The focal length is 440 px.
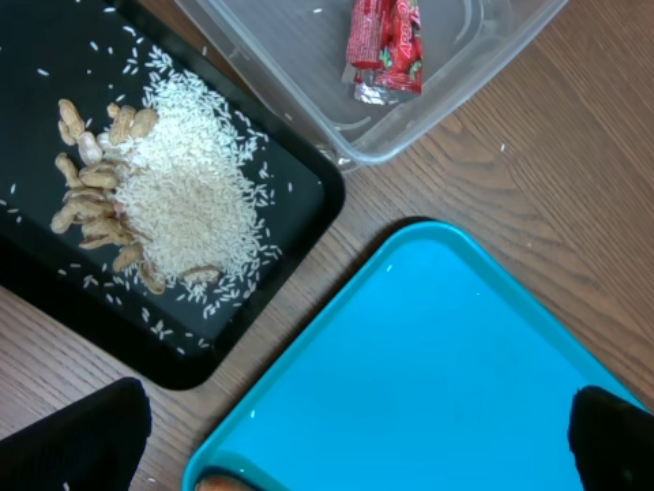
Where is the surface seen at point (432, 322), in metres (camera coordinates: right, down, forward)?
(0.086, 0.062, 0.352)

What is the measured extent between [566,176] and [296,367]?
26.9 centimetres

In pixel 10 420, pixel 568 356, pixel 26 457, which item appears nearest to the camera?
pixel 26 457

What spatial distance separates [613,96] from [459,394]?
280 mm

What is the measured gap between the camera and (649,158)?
0.36m

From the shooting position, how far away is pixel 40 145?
0.31 meters

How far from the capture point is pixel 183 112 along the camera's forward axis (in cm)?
31.6

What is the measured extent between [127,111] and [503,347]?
1.107ft

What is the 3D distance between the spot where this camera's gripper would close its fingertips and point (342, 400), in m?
0.27

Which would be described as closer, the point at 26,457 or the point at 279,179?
the point at 26,457

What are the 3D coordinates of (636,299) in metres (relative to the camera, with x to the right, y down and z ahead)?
(0.277, 0.048, 0.372)

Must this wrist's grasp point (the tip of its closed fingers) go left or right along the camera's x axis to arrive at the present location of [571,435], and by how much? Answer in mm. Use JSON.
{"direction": "right", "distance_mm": 47}

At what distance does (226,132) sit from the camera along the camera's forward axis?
320 millimetres

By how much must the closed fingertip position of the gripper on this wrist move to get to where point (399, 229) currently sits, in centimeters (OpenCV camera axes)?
(4.8, -4.6, 23.3)

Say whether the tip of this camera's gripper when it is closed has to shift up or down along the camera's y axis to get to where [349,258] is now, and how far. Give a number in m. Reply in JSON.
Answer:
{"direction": "up", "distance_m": 0.024}

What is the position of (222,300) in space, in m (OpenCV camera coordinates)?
(-0.076, 0.041, 0.334)

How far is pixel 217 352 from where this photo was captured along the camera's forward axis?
12.89 inches

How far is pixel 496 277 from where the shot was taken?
0.35m

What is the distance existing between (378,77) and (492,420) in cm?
29.3

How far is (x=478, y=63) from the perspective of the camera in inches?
12.55

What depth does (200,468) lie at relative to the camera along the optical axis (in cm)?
34.4

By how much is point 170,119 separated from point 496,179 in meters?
0.25

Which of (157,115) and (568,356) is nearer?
(157,115)

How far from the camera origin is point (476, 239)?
35.1 cm

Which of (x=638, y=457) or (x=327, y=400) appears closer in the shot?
(x=638, y=457)

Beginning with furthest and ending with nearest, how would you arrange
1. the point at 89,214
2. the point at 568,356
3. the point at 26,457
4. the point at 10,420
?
the point at 568,356
the point at 10,420
the point at 89,214
the point at 26,457

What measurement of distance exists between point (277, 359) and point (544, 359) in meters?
0.23
